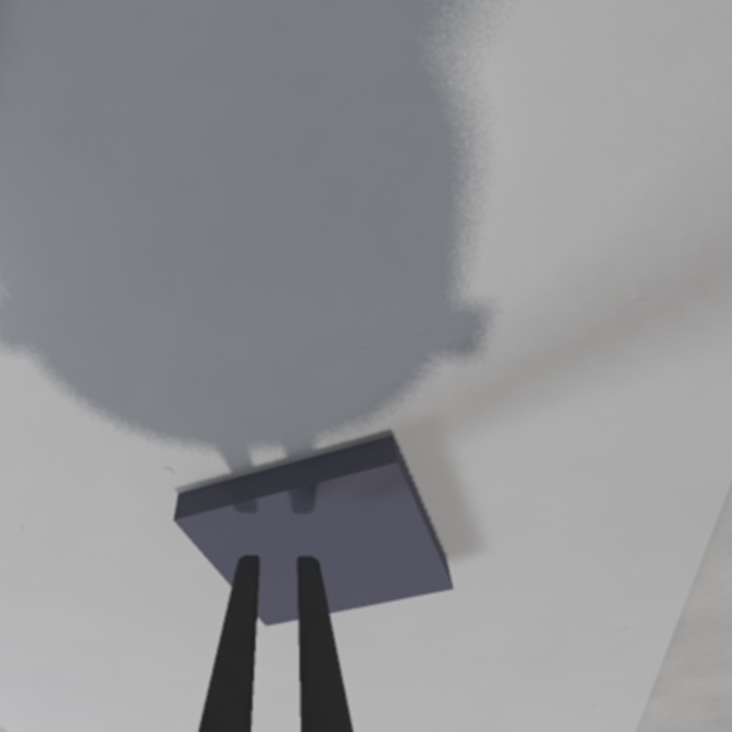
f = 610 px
What left/right and up/down correction puts the tile at column 327, row 522 dead ahead of the jaws? Answer in a sentence. -> Getting the TCP in line with the tile at column 327, row 522 takes 1.1 centimeters right and 0.1 centimeters up.
Suppose you drive the end effector forward by 1.2 centimeters. Would you still come up short of the spot at column 592, row 586? -> yes
What's the forward offset of the tile at column 327, row 522 from the fingertips along the tool axis? Answer in a sentence. -> Ignoring sideways offset, the tile at column 327, row 522 is ahead of the fingertips along the gripper's pointing direction by 1.2 centimeters.
How far off is the spot at column 497, row 546 from whoever took this picture? Answer in a sentence. -> Measured from the camera, the spot at column 497, row 546 is 16.2 centimeters away.
Give me the in-plane correction for aiming the gripper at the spot at column 592, row 586. Answer in a sentence. -> Along its own axes, the gripper should go toward the spot at column 592, row 586 by 8.9 centimeters right and 3.6 centimeters down.
